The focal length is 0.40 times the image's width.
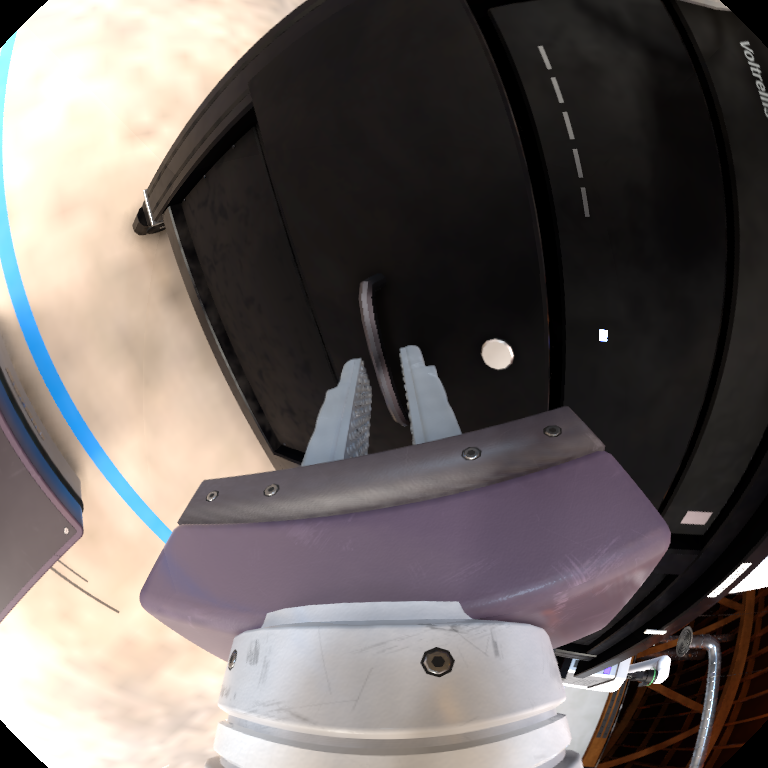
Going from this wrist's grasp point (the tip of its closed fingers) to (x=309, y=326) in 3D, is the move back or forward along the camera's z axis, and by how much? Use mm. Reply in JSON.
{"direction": "forward", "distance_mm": 175}

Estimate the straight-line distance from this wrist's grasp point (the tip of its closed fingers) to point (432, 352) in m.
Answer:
0.035

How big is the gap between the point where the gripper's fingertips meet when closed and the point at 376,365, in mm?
9

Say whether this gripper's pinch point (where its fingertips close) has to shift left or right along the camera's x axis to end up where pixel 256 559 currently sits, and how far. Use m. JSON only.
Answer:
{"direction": "left", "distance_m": 0.026}

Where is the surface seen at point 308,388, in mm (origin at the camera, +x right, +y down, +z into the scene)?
(-109, 6, 433)

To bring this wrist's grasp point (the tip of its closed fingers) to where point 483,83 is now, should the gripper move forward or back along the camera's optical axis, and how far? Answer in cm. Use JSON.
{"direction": "back", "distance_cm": 9.5}

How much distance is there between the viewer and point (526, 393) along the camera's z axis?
0.571 feet

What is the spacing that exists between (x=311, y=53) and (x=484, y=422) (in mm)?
282

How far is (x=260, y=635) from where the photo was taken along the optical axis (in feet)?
0.102

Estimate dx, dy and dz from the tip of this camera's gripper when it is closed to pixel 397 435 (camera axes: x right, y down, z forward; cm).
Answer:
(1.1, 5.2, 7.7)

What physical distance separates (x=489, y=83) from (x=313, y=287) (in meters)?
0.182

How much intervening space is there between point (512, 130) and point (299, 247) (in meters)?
0.164

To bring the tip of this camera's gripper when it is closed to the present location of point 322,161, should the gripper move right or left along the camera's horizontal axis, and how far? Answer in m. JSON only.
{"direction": "left", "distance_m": 0.040}

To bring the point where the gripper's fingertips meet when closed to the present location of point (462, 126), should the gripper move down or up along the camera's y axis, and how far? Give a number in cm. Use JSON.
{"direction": "up", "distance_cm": 11.9}

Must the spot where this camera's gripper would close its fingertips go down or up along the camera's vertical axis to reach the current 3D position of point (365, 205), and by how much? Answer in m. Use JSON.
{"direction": "up", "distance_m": 0.099}

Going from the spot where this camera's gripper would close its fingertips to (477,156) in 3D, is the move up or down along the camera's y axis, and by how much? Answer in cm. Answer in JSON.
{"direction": "up", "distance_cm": 10.3}

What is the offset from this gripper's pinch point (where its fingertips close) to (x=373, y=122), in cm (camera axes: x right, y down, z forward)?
(-0.7, -13.9, -5.7)

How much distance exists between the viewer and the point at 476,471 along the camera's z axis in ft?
0.202

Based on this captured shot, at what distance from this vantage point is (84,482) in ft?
1.294

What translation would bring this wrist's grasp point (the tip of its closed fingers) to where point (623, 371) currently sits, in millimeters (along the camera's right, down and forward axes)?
(184, -2, 2)
